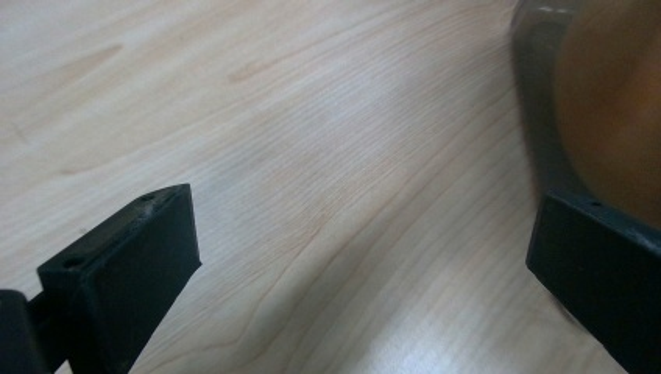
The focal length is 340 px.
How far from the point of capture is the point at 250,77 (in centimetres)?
18.2

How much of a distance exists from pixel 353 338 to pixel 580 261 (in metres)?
0.096

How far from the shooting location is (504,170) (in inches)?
6.93

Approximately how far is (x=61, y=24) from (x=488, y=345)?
0.271 metres

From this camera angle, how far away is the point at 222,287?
146 millimetres

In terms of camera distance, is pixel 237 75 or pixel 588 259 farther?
pixel 237 75

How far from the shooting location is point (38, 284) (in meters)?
0.139

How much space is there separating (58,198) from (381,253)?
15.0 cm

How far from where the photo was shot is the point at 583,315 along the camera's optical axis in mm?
74

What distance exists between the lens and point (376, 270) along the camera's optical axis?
0.154 m

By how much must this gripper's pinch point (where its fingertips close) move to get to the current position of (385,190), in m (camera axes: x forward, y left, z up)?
(0.054, -0.017, 0.004)

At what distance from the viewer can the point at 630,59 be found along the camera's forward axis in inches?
8.13

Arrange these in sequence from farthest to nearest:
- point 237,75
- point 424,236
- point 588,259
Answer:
point 237,75 > point 424,236 > point 588,259

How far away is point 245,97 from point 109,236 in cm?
12.8

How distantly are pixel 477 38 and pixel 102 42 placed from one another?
8.47 inches

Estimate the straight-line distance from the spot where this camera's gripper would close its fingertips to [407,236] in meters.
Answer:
0.057

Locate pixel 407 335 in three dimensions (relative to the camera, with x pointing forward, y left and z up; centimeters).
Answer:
(14.6, -3.4, -6.5)

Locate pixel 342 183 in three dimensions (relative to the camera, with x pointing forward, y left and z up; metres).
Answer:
(0.166, -0.007, 0.002)

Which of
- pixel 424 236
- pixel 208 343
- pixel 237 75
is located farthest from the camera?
pixel 237 75

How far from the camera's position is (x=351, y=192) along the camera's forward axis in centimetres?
16.5

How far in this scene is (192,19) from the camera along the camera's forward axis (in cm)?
19.1

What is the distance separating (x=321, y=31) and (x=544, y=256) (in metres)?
0.166

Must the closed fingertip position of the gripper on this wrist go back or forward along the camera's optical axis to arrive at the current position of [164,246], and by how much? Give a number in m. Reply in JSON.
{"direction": "back", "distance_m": 0.037}

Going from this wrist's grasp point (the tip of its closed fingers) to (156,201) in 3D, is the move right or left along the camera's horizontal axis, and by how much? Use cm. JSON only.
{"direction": "left", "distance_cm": 5.0}

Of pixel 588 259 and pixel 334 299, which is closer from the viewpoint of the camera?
pixel 588 259

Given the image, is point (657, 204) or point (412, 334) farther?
point (657, 204)

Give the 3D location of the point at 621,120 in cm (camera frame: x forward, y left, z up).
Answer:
(19.1, -16.7, 3.8)
